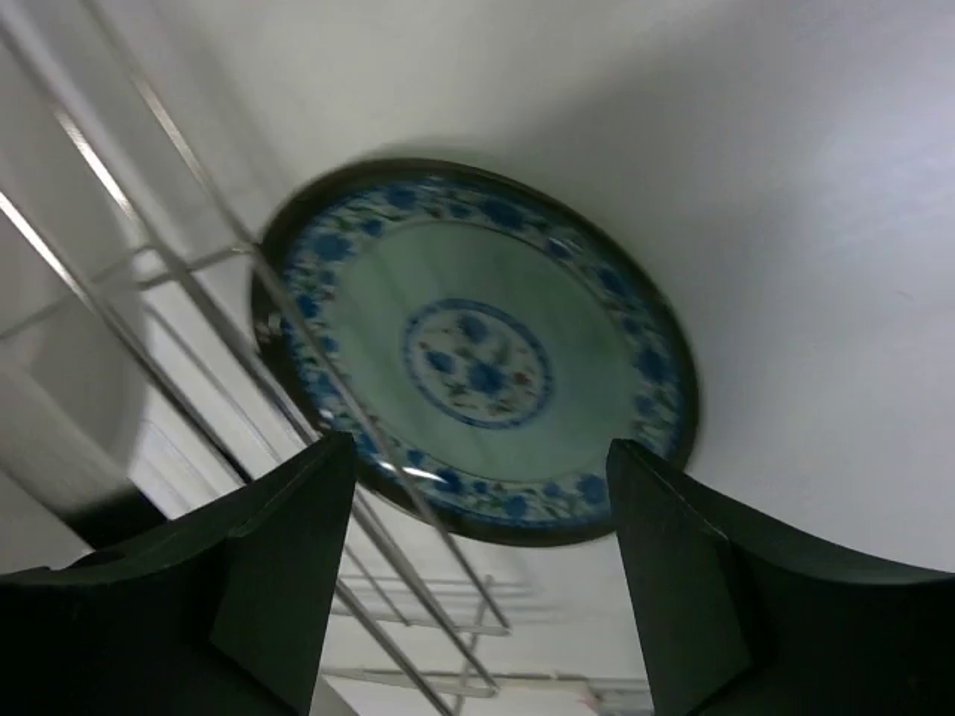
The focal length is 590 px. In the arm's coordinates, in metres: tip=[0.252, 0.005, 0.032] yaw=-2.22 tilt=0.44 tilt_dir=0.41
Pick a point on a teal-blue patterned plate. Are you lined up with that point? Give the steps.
Teal-blue patterned plate: pixel (478, 351)
Going straight down, the gripper lands at: (533, 353)
Gap right in the picture ≈ -0.018 m
Gap up in the picture ≈ -0.005 m
Picture right, in the arm's axes = (cos(yaw), sin(yaw)) = (cos(-2.22), sin(-2.22)) = (-0.605, -0.797)
Picture up, in the arm's axes = (-sin(yaw), cos(yaw)) = (0.797, -0.605)
Move = gap right × picture right + gap up × picture up = -0.018 × (-0.605, -0.797) + (-0.005) × (0.797, -0.605) = (0.007, 0.017) m
New position = tip + move = (0.252, 0.005) + (0.007, 0.017) = (0.259, 0.022) m
Distance to move = √(0.007² + 0.017²) = 0.018 m
Lined up (within 0.02 m)? 0.018 < 0.02, so yes
